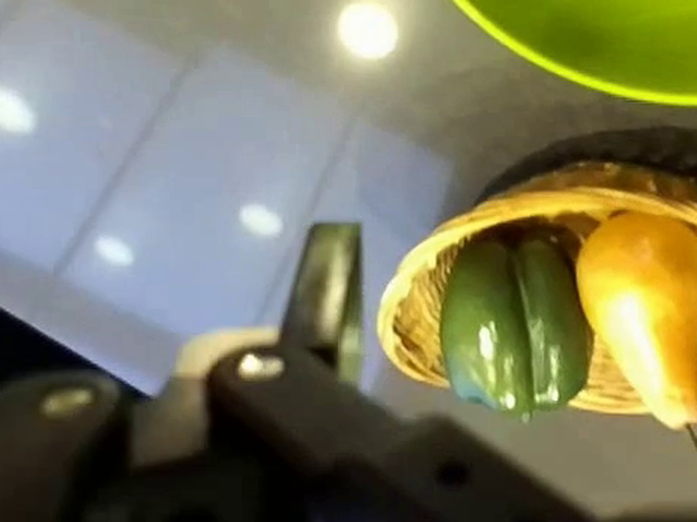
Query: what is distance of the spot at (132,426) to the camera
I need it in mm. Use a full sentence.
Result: The depth of the spot at (132,426) is 117 mm.
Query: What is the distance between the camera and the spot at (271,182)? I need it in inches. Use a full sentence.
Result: From the viewpoint of this photo, the spot at (271,182) is 25.6 in away.
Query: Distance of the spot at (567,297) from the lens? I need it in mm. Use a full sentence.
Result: The camera sees the spot at (567,297) at a depth of 558 mm.
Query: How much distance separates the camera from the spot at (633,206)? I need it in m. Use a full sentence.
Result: Along the camera's viewing axis, the spot at (633,206) is 0.493 m out.
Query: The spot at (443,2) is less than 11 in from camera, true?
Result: no
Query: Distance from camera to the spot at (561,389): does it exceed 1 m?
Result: no
